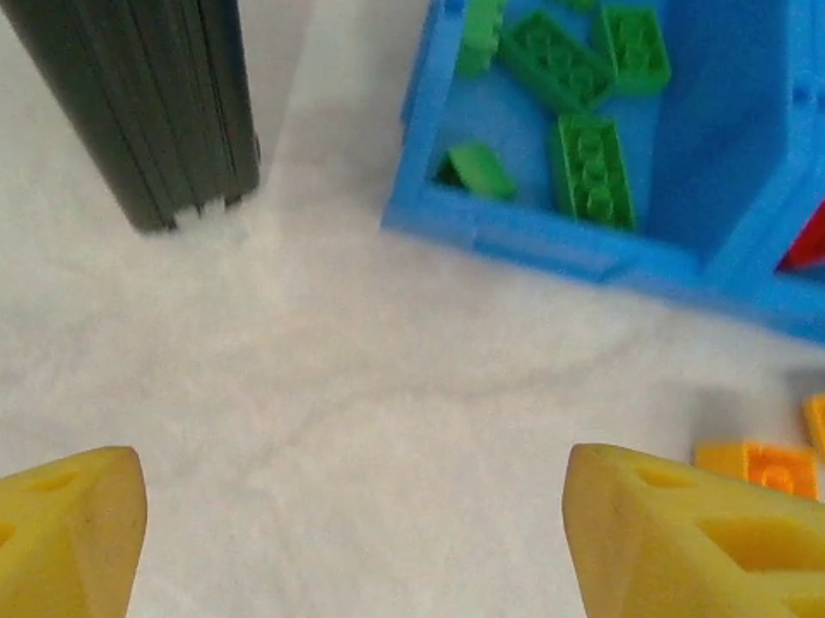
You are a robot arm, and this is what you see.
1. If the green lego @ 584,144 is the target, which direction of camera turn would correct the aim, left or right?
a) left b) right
b
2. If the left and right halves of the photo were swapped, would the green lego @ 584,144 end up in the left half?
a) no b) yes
b
